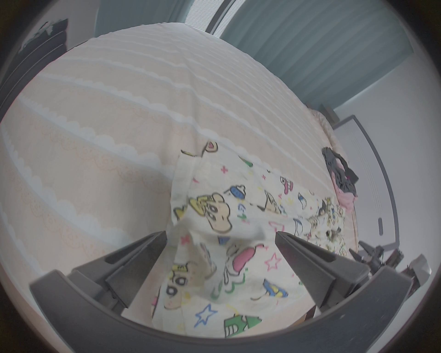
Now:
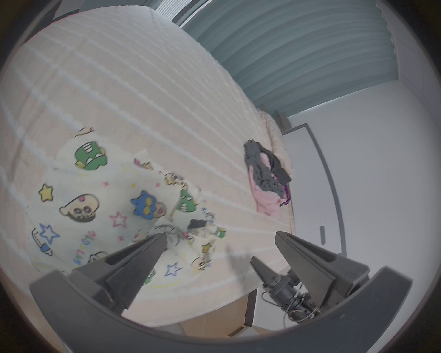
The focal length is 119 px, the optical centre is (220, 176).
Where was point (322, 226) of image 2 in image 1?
[379, 218]
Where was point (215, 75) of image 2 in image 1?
[279, 86]
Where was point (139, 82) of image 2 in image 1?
[268, 114]
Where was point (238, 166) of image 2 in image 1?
[327, 174]
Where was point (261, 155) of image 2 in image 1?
[336, 160]
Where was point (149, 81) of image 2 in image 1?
[270, 111]
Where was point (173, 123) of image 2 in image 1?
[300, 150]
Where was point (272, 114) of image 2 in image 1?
[319, 109]
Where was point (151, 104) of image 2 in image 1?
[286, 136]
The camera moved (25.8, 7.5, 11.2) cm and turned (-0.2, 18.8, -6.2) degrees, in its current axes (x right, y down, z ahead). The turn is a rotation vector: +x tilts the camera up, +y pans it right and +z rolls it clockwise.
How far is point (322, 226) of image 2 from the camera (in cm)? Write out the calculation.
In image 1: (379, 218)
Lens distortion: too large to triangulate
Depth ~ 75.3 cm
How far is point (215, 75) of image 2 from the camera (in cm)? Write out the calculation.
In image 1: (279, 86)
Lens distortion: too large to triangulate
Depth ~ 59.8 cm
